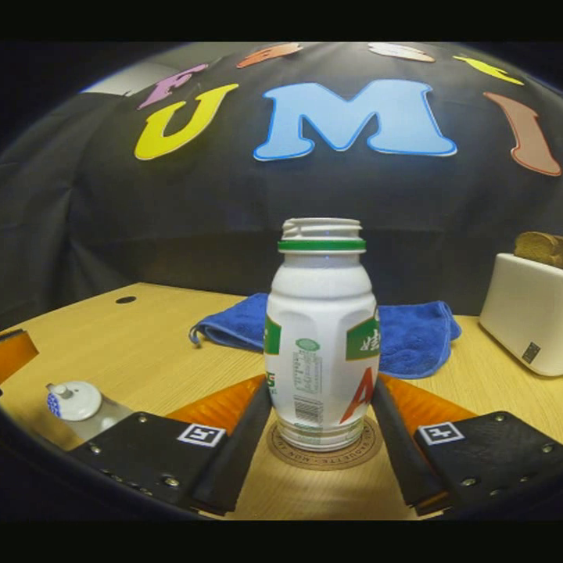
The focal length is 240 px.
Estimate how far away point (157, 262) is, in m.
0.574
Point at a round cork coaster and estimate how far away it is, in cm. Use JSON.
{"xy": [337, 460], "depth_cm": 12.8}
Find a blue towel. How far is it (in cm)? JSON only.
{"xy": [420, 327], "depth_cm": 30.6}
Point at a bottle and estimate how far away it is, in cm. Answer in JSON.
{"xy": [323, 321], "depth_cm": 9.8}
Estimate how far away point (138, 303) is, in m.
0.460
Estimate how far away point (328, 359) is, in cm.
10.1
